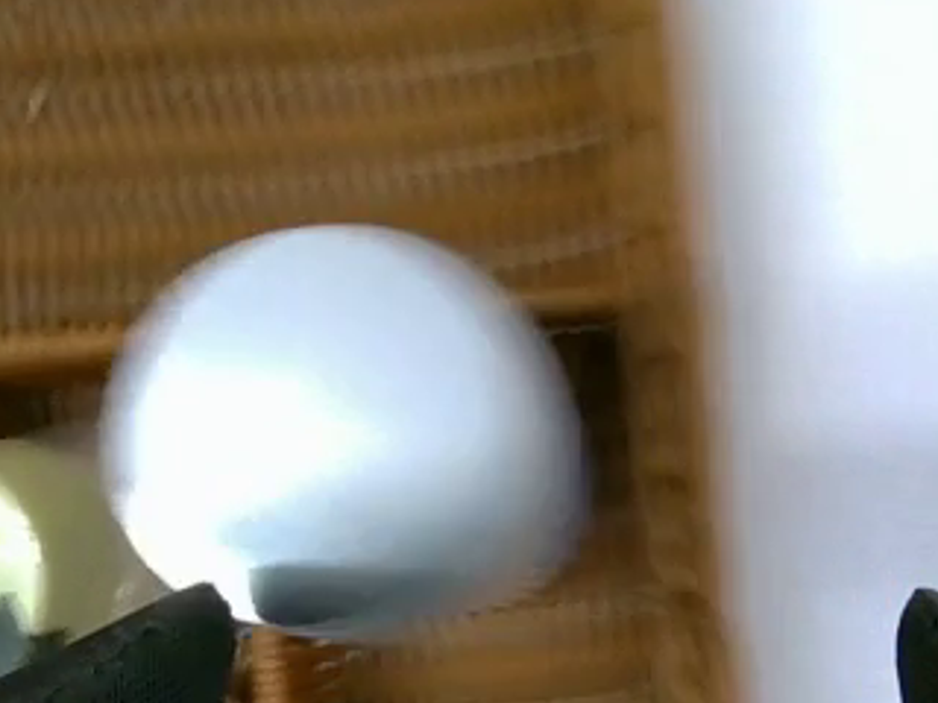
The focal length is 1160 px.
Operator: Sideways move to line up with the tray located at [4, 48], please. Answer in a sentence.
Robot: The side offset from the fingertips to the tray located at [4, 48] works out to 6.4 inches to the left.
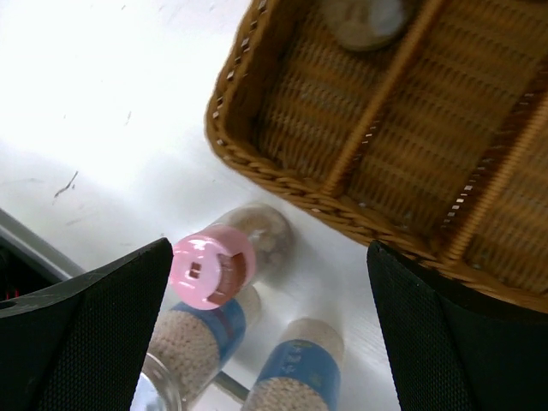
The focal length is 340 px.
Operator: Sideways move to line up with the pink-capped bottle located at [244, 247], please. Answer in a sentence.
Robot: The side offset from the fingertips to the pink-capped bottle located at [244, 247] works out to 0.7 inches to the left.
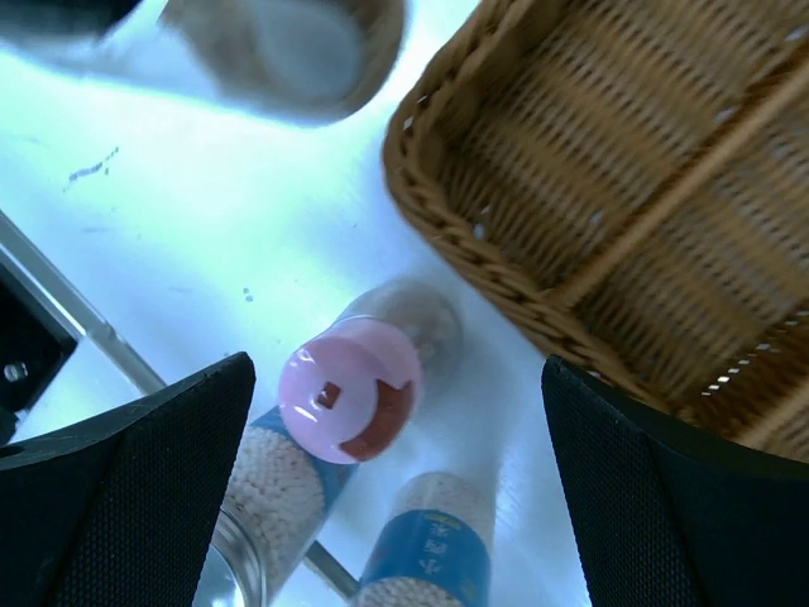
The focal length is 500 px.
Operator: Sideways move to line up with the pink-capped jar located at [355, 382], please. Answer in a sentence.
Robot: The side offset from the fingertips to the pink-capped jar located at [355, 382] works out to 0.6 inches to the left.
